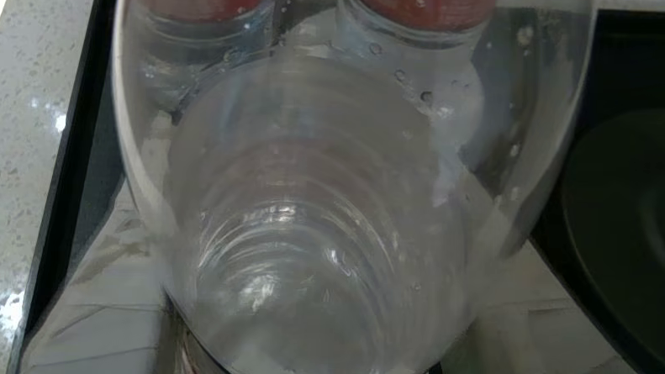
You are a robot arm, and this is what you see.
Which object, the spot at pixel (x=663, y=261) or the spot at pixel (x=636, y=71), has more distance to the camera? Answer: The spot at pixel (x=636, y=71).
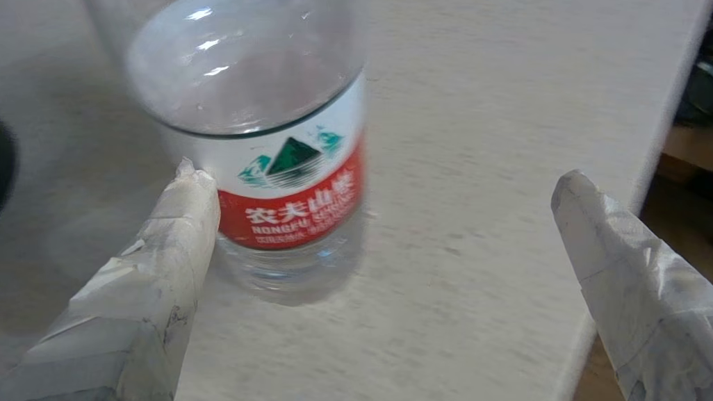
Which object, the spot at pixel (x=308, y=137) or the spot at pixel (x=35, y=283), has more distance to the camera? Answer: The spot at pixel (x=35, y=283).
